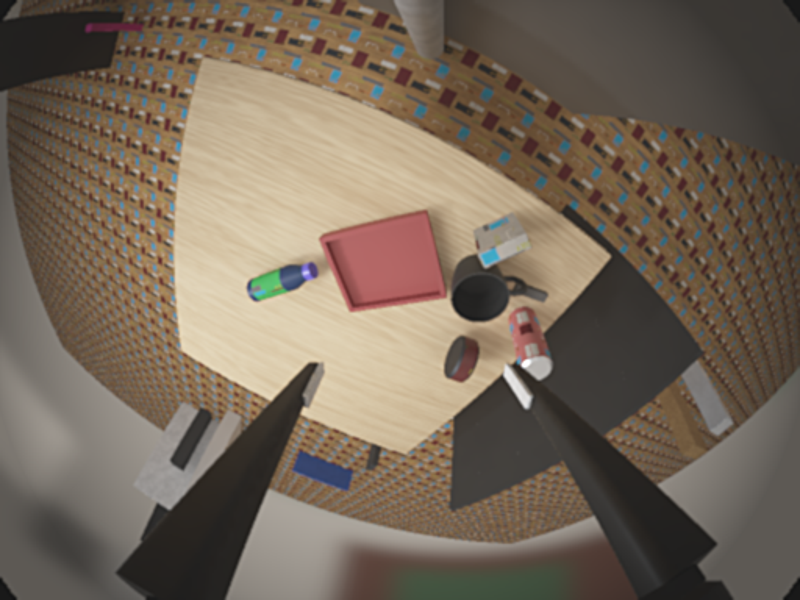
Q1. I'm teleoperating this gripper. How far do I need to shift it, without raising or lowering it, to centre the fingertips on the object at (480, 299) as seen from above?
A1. 16 cm

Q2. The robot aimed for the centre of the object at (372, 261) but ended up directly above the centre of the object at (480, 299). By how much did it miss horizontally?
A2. 15 cm

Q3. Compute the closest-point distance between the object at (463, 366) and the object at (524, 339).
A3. 6 cm

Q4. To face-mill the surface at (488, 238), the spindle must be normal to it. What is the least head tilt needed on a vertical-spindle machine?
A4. 90°

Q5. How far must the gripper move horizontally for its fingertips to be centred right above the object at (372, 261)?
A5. 15 cm

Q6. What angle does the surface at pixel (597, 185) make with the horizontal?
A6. 0°

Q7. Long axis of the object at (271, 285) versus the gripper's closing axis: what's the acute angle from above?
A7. 22°

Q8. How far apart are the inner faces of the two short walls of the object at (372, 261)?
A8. 16 cm

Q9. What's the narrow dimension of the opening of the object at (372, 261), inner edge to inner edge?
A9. 13 cm

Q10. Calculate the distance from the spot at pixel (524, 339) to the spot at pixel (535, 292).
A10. 9 cm

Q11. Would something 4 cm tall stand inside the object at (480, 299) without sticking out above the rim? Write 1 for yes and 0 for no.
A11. 1

